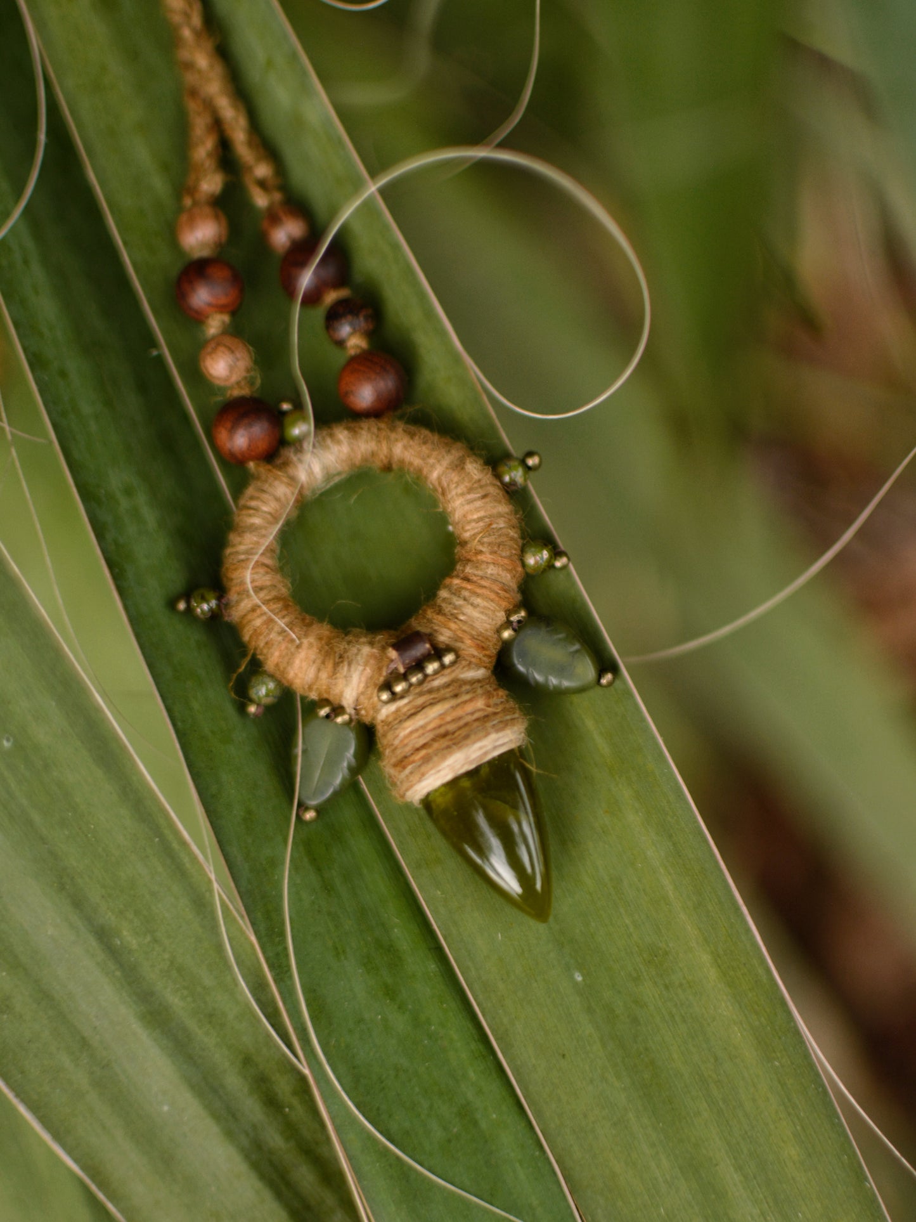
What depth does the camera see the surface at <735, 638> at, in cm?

11.9 centimeters from the camera.

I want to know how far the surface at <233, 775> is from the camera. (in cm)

I'd say 11.3 centimeters.

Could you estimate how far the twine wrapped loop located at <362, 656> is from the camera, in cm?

Somewhere near 10.9 centimeters.

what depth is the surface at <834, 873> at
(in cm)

11.7 centimeters, roughly.

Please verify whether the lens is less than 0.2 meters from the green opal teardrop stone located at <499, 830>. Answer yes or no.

Yes

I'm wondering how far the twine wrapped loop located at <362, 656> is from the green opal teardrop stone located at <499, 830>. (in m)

It comes to 0.028 meters.

